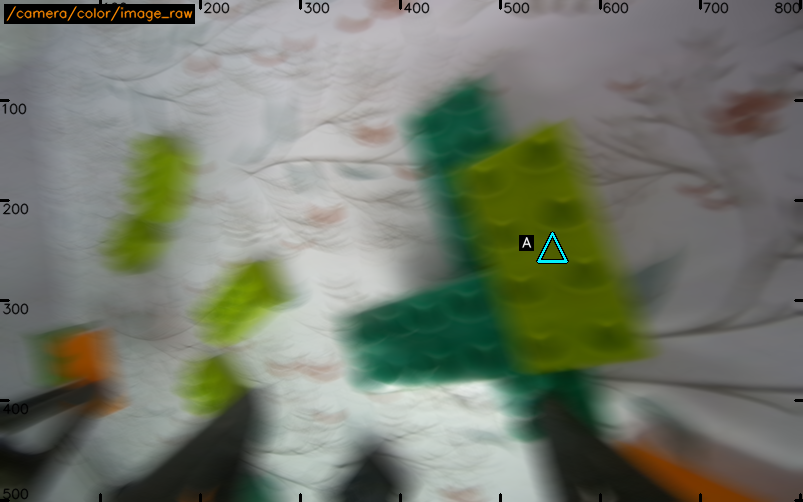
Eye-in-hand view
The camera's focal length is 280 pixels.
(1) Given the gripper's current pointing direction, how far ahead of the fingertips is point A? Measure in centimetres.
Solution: 0.8
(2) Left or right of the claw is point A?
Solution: right
